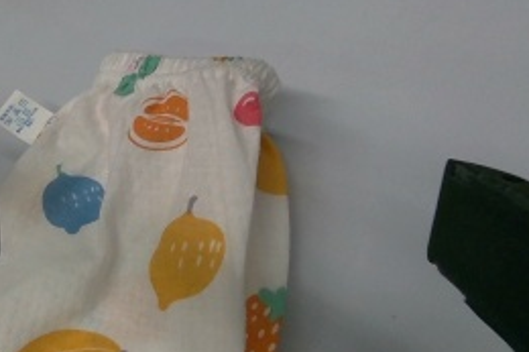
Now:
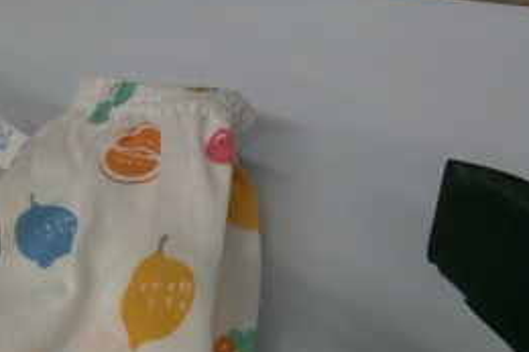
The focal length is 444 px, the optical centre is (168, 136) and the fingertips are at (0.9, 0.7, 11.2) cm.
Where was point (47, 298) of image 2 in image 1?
[76, 262]
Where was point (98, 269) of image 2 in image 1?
[126, 235]
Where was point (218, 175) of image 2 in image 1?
[247, 136]
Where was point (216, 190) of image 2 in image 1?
[245, 150]
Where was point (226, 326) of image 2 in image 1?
[256, 285]
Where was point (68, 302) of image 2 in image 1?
[96, 266]
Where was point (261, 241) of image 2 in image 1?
[289, 204]
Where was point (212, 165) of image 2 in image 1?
[240, 127]
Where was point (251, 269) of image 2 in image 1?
[279, 231]
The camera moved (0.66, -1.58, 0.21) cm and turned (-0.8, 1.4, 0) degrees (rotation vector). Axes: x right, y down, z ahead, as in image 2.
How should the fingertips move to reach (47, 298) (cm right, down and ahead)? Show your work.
Match in image 1: (76, 262)
Lens distortion: small
Corrected for the turn = (76, 262) rotated by (0.8, -1.4, 0) degrees = (65, 256)
Disparity in y = 256 - 298 = -42 px
Pixels from centre = 256 - 136 = 120 px
Depth = (focal length * move down - pixels from centre * move ahead) / disparity = (444 * (-1.58) - 120 * 0.21) / (-42) = (-701.52 - 25.2) / (-42) = -726.72 / (-42) = 17.3 cm
Right of the camera = (x - centre x) * depth / focal length = (47 - 168) * 17.3 / 444 = -4.7 cm
Down from the camera = (y - centre y) * depth / focal length = (298 - 136) * 17.3 / 444 = 6.3 cm
From the fingertips = (right, down, depth) - fingertips = (-4.7, 6.3, 17.3) - (0.9, 0.7, 11.2) = (-5.6, 5.6, 6.1) cm
Would the fingertips close on that exact spot? no
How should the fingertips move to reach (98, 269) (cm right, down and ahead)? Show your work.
Match in image 1: (126, 235)
Lens distortion: small
Corrected for the turn = (126, 235) rotated by (0.8, -1.4, 0) degrees = (115, 229)
Disparity in y = 229 - 269 = -40 px
Pixels from centre = 229 - 136 = 93 px
Depth = (focal length * move down - pixels from centre * move ahead) / disparity = (444 * (-1.58) - 93 * 0.21) / (-40) = (-701.52 - 19.53) / (-40) = -721.05 / (-40) = 18.0 cm
Right of the camera = (x - centre x) * depth / focal length = (98 - 168) * 18.0 / 444 = -2.8 cm
Down from the camera = (y - centre y) * depth / focal length = (269 - 136) * 18.0 / 444 = 5.4 cm
From the fingertips = (right, down, depth) - fingertips = (-2.8, 5.4, 18.0) - (0.9, 0.7, 11.2) = (-3.7, 4.7, 6.8) cm
Would the fingertips close on that exact spot? no
